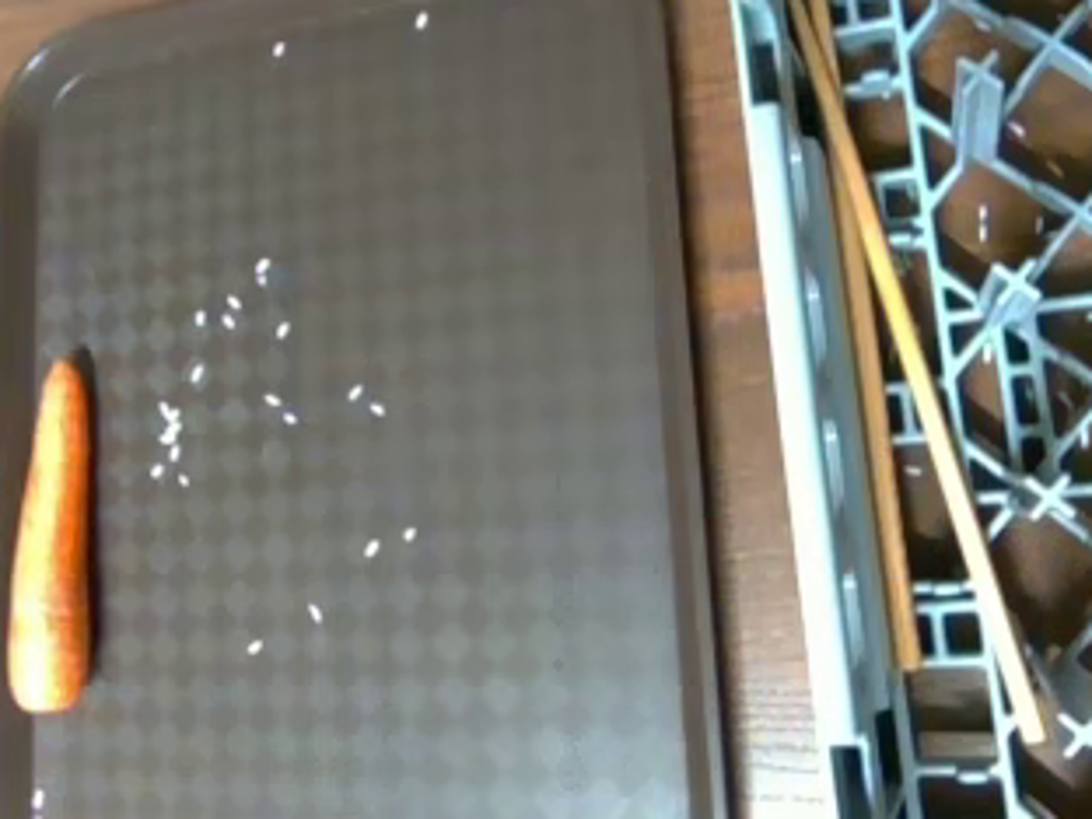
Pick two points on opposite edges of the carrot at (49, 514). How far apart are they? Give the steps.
Actual span ≈ 13.2 cm
Edges: (49, 376), (49, 712)
Span in the image = 712 - 376 = 336 px
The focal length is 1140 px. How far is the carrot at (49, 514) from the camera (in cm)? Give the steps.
Depth = focal length * actual span / span in the image = 1140 * 13.2 / 336 = 44.8 cm
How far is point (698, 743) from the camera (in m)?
0.371
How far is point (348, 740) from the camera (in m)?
0.415
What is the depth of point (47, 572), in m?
0.445
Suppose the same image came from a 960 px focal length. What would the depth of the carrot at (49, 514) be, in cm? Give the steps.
Depth = focal length * actual span / span in the image = 960 * 13.2 / 336 = 37.7 cm
